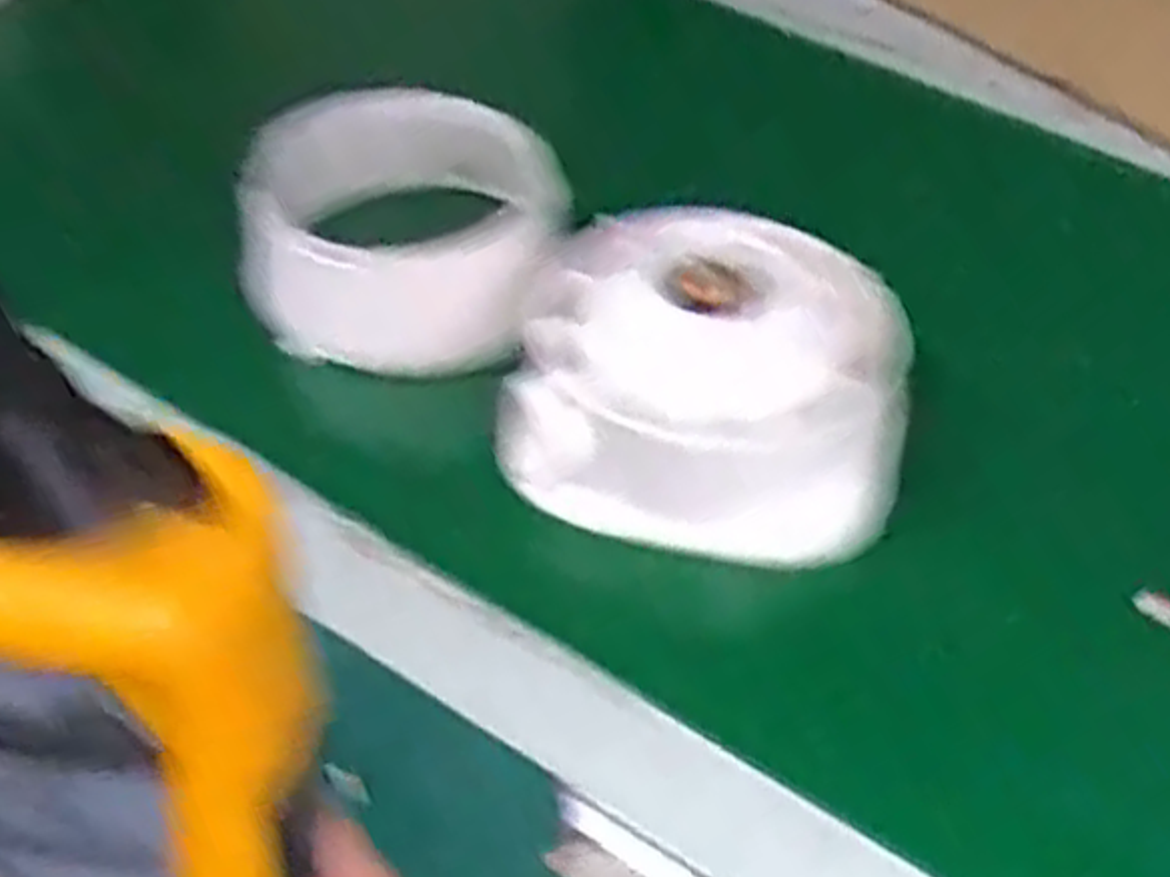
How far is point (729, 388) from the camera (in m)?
0.493
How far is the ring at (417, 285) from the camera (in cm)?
59.1
